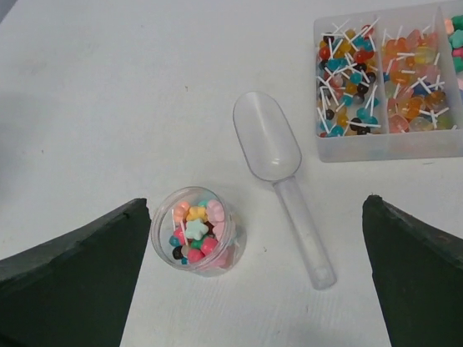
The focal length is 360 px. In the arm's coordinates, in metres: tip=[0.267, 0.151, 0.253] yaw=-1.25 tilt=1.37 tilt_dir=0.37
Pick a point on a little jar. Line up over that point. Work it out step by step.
Little jar: at (192, 208)
Spot straight below the gripper: (317, 288)
Gap right in the image ≈ -0.120 m
Gap up in the image ≈ 0.079 m
Image right, in the arm's axes = (cos(yaw), sin(yaw)) = (cos(-1.25), sin(-1.25)) = (0.315, -0.949)
Image up, in the arm's axes = (-sin(yaw), cos(yaw)) = (0.949, 0.315)
Move = gap right · image right + gap up · image up = -0.120 · (0.315, -0.949) + 0.079 · (0.949, 0.315) = (0.037, 0.139) m
New position = tip + move = (0.267, 0.151) + (0.037, 0.139) = (0.304, 0.290) m
Distance to move = √(0.037² + 0.139²) = 0.144 m
Lined up before the move (within 0.02 m)? 0.144 ≥ 0.02, so no
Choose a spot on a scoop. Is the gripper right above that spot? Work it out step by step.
Scoop: at (264, 131)
Spot straight below the gripper: (317, 288)
Gap right in the image ≈ -0.052 m
Gap up in the image ≈ 0.189 m
Image right, in the arm's axes = (cos(yaw), sin(yaw)) = (cos(-1.25), sin(-1.25)) = (0.315, -0.949)
Image up, in the arm's axes = (-sin(yaw), cos(yaw)) = (0.949, 0.315)
Move = gap right · image right + gap up · image up = -0.052 · (0.315, -0.949) + 0.189 · (0.949, 0.315) = (0.163, 0.109) m
New position = tip + move = (0.267, 0.151) + (0.163, 0.109) = (0.430, 0.260) m
Distance to move = √(0.163² + 0.109²) = 0.196 m
Lined up (within 0.02 m)? 0.196 ≥ 0.02, so no
